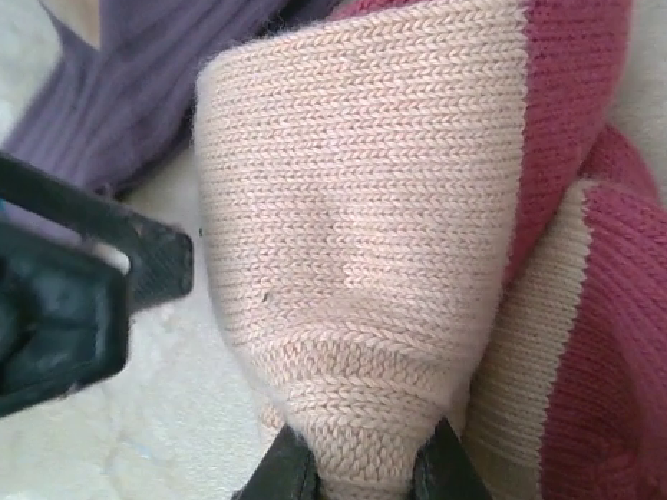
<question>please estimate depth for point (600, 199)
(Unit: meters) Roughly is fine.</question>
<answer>Roughly 0.08m</answer>
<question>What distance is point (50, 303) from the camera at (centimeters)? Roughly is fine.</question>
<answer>Roughly 8cm</answer>
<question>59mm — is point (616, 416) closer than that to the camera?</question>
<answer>No</answer>
